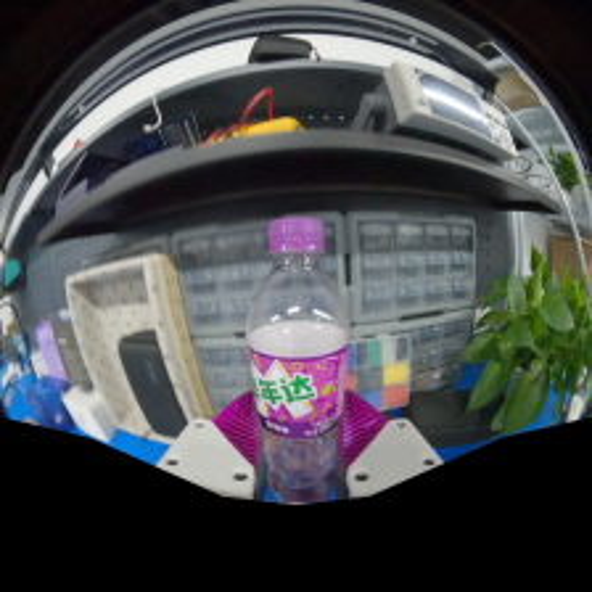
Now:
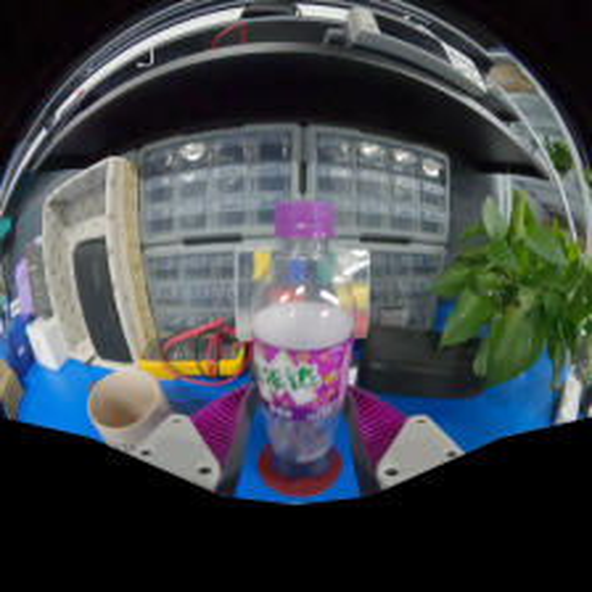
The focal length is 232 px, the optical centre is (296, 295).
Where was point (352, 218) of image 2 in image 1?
[393, 301]
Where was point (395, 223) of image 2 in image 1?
[429, 298]
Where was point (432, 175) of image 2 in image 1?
[461, 244]
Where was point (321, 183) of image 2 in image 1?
[364, 274]
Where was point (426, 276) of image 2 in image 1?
[455, 337]
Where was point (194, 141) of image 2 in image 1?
[233, 233]
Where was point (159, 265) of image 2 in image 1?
[212, 355]
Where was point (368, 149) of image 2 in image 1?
[405, 231]
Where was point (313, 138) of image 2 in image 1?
[354, 228]
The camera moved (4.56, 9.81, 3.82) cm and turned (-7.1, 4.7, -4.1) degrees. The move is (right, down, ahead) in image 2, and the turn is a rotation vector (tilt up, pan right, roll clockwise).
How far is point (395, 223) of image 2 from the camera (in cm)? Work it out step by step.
Same point in image 1: (429, 298)
Lens distortion: too large to triangulate
Estimated depth ≈ 35.5 cm
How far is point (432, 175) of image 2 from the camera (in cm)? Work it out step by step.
Same point in image 1: (461, 244)
Lens distortion: too large to triangulate
Estimated depth ≈ 32.2 cm
